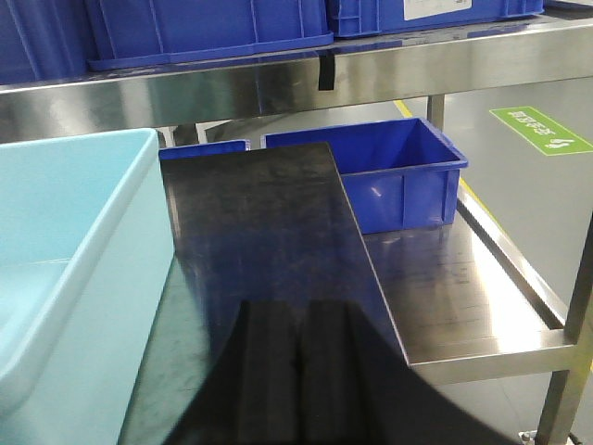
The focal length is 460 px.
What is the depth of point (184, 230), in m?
0.415
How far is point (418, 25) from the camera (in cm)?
69.8
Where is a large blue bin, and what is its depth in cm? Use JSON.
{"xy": [139, 32], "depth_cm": 65.3}
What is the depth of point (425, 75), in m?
0.520
